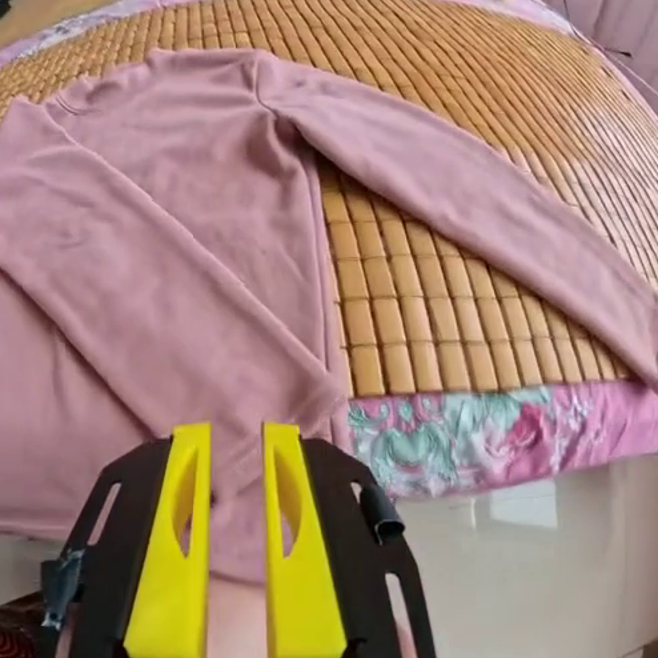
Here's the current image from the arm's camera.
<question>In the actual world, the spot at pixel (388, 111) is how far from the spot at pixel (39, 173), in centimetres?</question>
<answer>42.6 centimetres</answer>
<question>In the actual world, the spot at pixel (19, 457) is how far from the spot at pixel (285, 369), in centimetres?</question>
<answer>25.7 centimetres</answer>
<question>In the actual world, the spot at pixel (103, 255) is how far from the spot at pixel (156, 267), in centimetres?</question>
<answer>6.3 centimetres</answer>
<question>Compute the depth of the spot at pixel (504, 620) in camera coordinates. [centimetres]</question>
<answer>67.1 centimetres</answer>
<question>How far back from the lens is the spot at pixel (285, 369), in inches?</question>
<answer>11.0 inches</answer>
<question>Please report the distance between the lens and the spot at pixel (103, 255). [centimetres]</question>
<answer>31.6 centimetres</answer>
